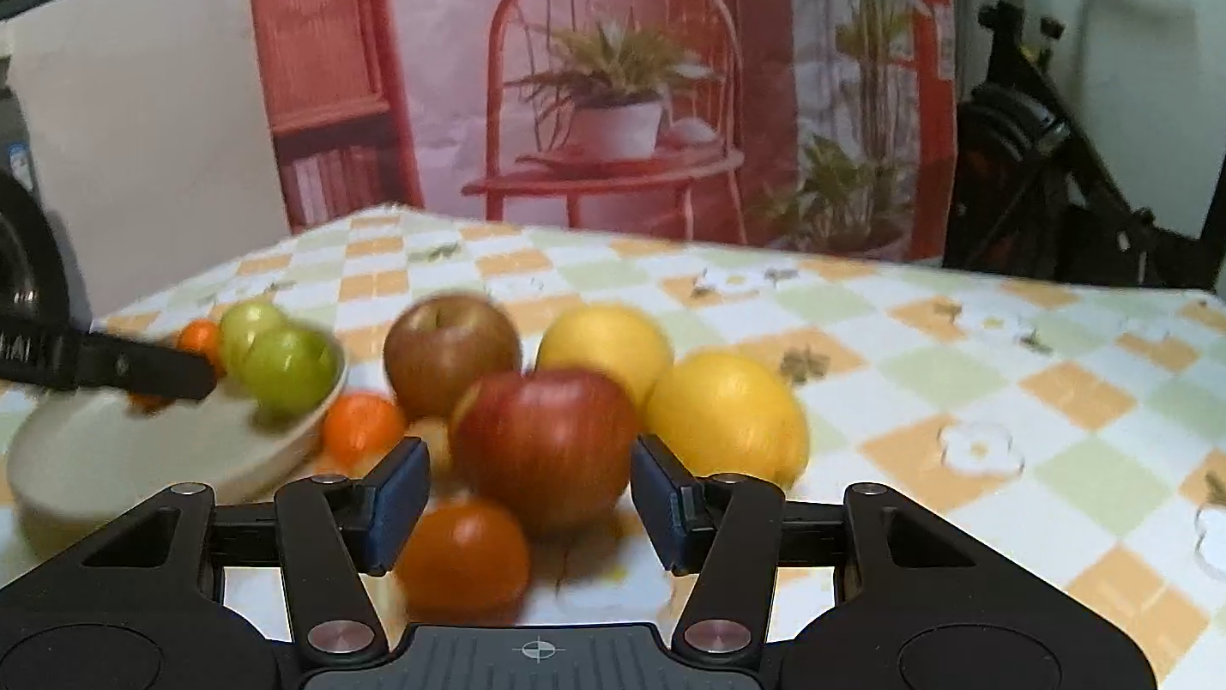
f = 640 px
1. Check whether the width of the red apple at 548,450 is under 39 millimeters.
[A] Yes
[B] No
[B]
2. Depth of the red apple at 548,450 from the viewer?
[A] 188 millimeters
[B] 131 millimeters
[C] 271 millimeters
[A]
